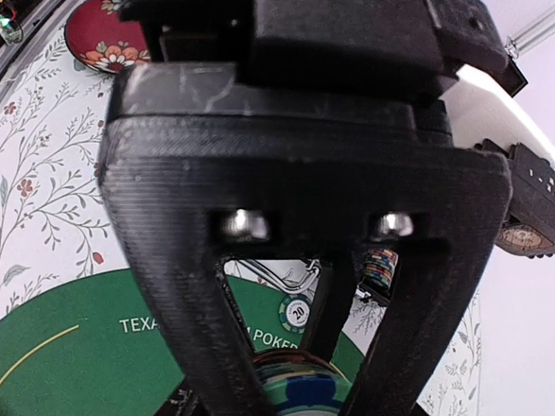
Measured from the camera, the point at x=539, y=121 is 416 mm away.
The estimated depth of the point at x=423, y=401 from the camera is 338 mm.
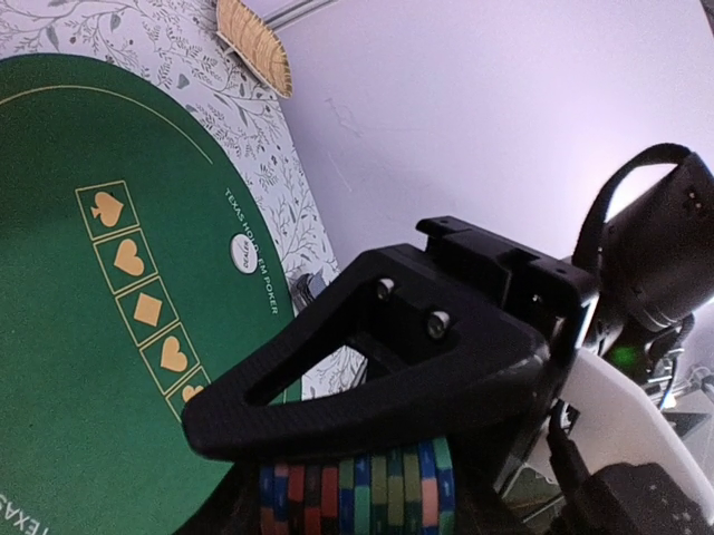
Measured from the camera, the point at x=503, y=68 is 595 mm away.
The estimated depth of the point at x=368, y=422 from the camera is 74 mm.
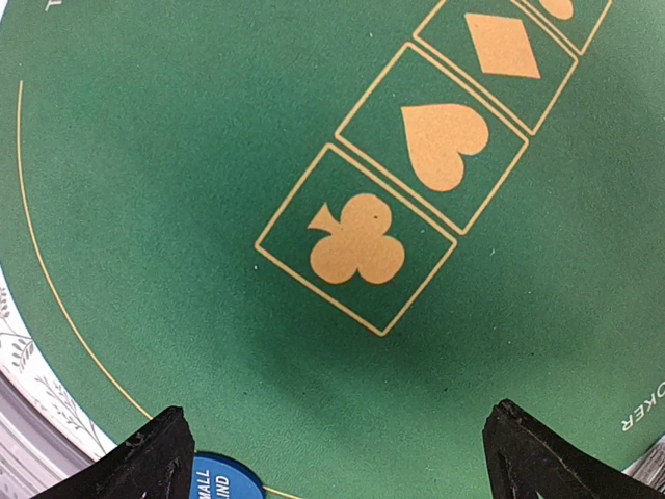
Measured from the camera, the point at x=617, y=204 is 111 mm away.
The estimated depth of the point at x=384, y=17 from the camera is 103 mm.
